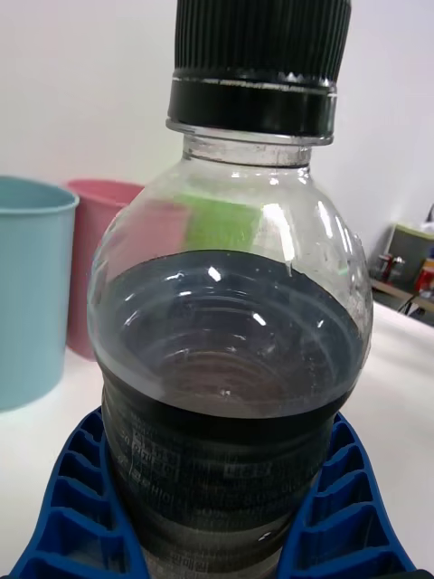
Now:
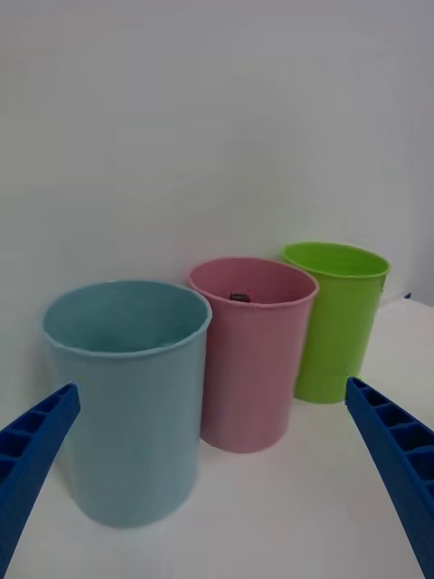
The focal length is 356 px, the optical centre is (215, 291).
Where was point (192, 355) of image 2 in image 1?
[50, 232]
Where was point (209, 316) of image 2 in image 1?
[74, 203]
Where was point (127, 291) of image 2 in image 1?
out of view
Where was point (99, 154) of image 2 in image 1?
out of view
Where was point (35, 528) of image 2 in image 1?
out of view
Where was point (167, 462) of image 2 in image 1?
[22, 346]
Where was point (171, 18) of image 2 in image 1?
out of view
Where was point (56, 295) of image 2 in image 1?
out of view
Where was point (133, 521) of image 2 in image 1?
out of view
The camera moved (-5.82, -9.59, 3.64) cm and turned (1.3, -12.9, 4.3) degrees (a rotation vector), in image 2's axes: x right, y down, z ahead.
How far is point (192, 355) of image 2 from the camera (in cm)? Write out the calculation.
Same point in image 1: (50, 232)
Lens distortion: small
With the camera's turn undone = (50, 232) rotated by (-1.3, 12.9, -4.3) degrees = (137, 253)
Parallax in y = 253 - 355 = -102 px
Pixels from centre = 253 - 291 = -38 px
Depth = (focal length * move down - pixels from centre * move ahead) / parallax = (356 * (-9.59) - (-38) * 3.64) / (-102) = (-3414.04 - (-138.32)) / (-102) = -3275.72 / (-102) = 32.1 cm
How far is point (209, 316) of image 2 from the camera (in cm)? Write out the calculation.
Same point in image 1: (74, 203)
Lens distortion: small
With the camera's turn undone = (74, 203) rotated by (-1.3, 12.9, -4.3) degrees = (156, 224)
Parallax in y = 224 - 316 = -92 px
Pixels from centre = 224 - 291 = -67 px
Depth = (focal length * move down - pixels from centre * move ahead) / parallax = (356 * (-9.59) - (-67) * 3.64) / (-92) = (-3414.04 - (-243.88)) / (-92) = -3170.16 / (-92) = 34.5 cm
